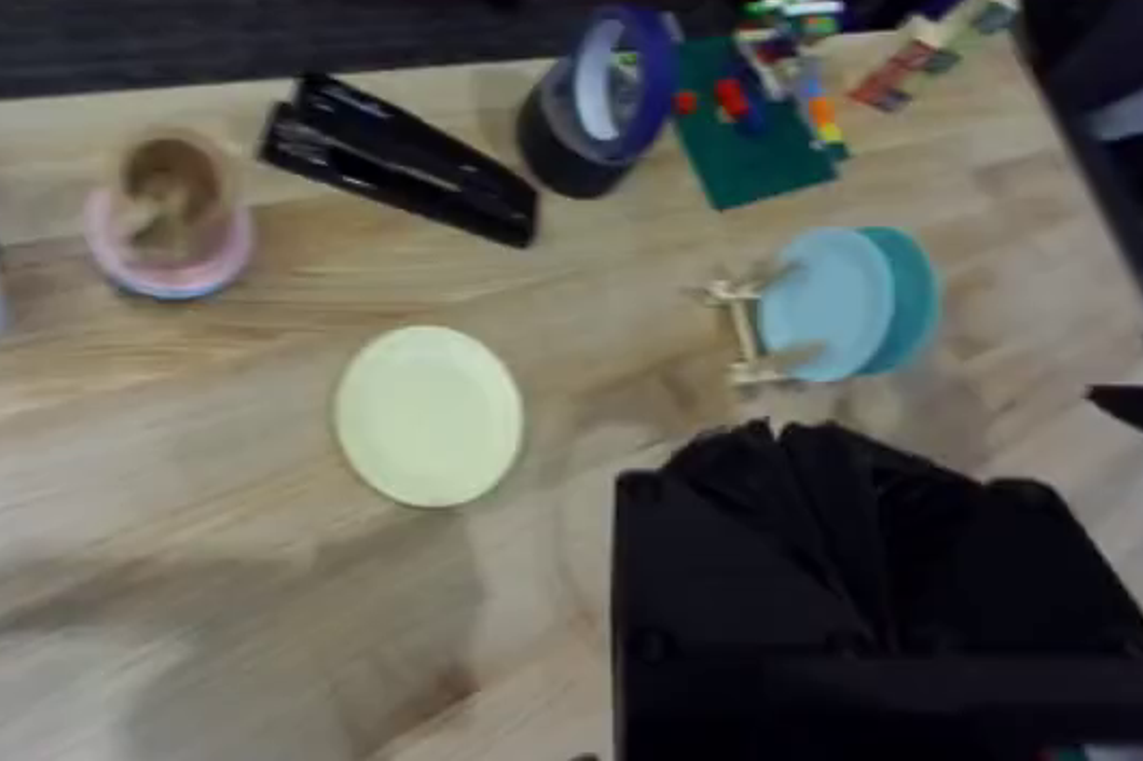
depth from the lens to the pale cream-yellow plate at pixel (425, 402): 485 mm
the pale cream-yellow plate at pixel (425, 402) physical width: 116 mm
